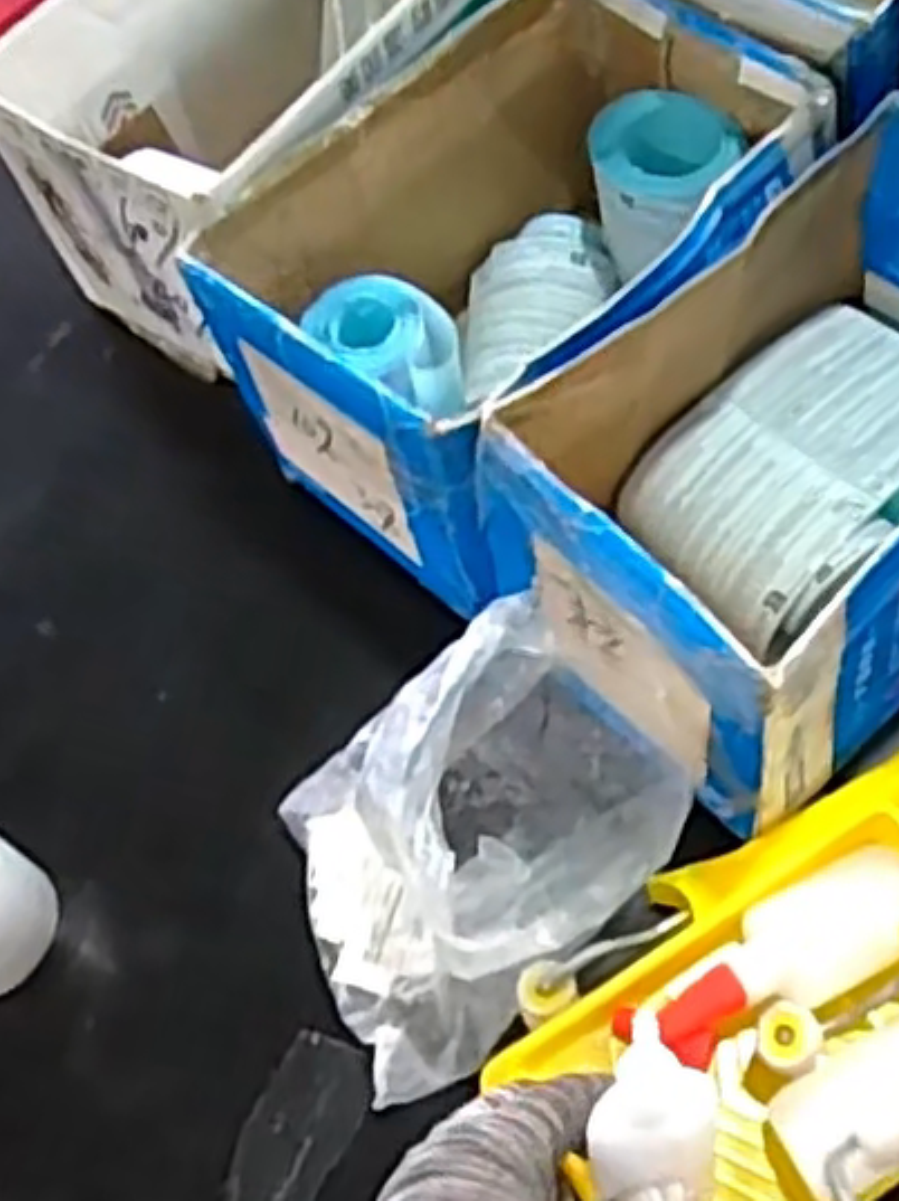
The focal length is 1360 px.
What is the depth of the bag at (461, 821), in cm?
55.3
